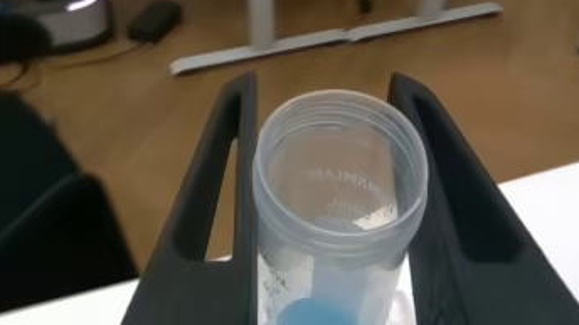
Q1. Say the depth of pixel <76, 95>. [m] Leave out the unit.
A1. 1.606

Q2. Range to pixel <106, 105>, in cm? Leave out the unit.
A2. 157.6

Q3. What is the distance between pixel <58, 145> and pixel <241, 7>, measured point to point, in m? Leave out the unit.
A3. 1.239

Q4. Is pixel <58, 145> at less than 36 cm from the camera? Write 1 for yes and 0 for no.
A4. 0

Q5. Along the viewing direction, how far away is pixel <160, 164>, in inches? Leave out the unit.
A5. 55.9

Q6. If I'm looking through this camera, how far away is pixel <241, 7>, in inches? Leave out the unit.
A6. 77.0

